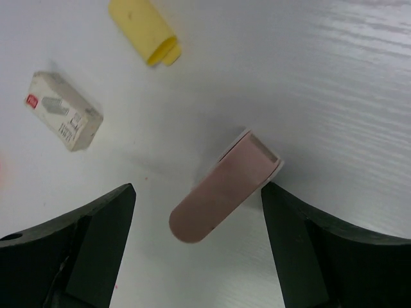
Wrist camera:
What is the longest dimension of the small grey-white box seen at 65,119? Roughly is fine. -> 6 cm.
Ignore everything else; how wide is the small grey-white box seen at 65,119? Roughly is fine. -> 3 cm.
